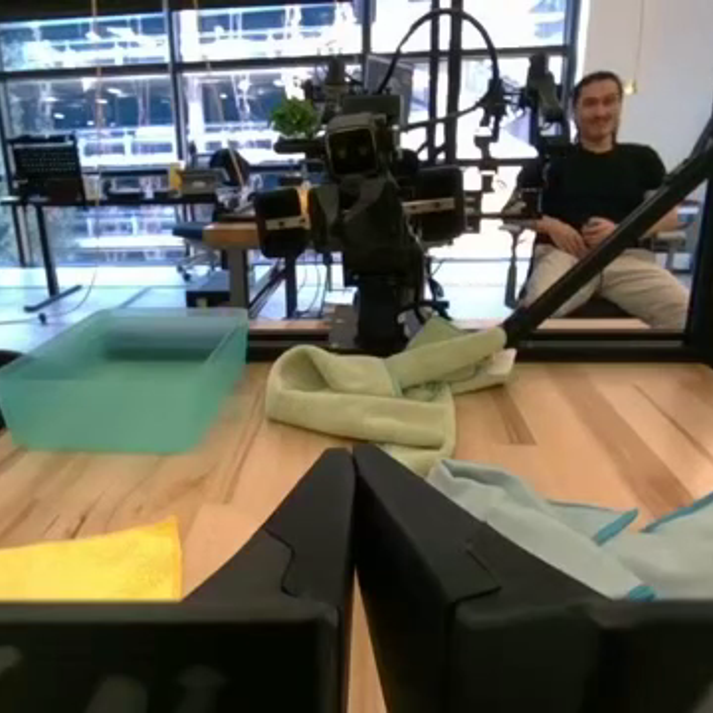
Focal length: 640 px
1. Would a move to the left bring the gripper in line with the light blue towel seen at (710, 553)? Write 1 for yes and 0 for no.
0
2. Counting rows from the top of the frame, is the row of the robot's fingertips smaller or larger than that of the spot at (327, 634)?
Smaller.
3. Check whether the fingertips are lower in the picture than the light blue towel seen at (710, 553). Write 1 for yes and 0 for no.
0.
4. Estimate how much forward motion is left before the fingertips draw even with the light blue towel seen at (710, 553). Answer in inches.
8.7 inches.
